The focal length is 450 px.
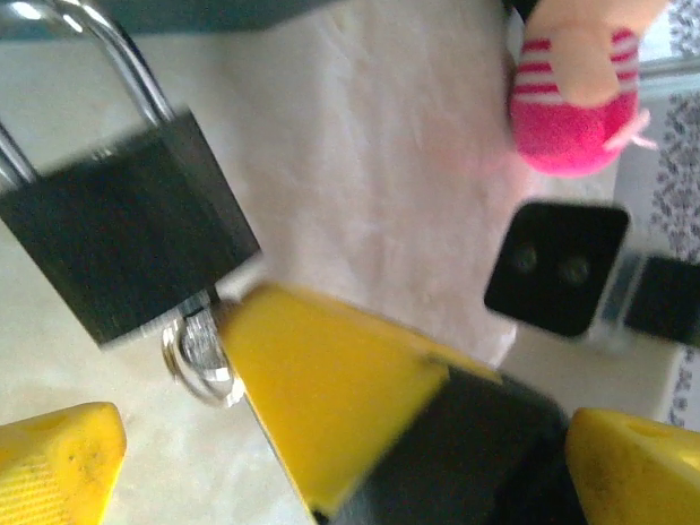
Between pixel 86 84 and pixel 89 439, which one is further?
pixel 86 84

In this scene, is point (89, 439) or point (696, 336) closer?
point (89, 439)

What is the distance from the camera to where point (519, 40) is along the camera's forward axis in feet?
0.974

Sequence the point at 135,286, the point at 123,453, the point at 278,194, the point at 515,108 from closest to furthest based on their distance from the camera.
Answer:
1. the point at 135,286
2. the point at 123,453
3. the point at 278,194
4. the point at 515,108

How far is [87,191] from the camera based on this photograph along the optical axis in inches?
2.63

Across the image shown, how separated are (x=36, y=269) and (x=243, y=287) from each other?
0.059 m

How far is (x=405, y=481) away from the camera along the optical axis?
77mm

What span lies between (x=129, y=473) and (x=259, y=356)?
0.073 metres

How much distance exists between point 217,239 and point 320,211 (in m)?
0.095

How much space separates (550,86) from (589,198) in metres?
0.289

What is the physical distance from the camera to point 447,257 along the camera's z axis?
252mm

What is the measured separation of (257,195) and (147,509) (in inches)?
3.97

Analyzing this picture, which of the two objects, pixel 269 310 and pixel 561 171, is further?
pixel 561 171

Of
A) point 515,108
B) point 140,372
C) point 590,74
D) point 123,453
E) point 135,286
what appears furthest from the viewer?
point 515,108

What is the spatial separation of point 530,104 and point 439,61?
0.254ft

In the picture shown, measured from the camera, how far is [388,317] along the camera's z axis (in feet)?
0.698

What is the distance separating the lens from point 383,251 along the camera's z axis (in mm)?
205

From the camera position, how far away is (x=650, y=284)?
0.128 metres

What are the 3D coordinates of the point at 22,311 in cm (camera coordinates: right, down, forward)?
(-7.5, 1.1, 9.9)

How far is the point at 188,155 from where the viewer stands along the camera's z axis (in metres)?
0.071

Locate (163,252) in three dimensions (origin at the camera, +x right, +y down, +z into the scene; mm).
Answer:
(-31, -2, 74)

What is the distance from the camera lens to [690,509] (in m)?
0.064

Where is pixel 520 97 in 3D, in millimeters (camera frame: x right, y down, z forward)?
(105, -101, 275)
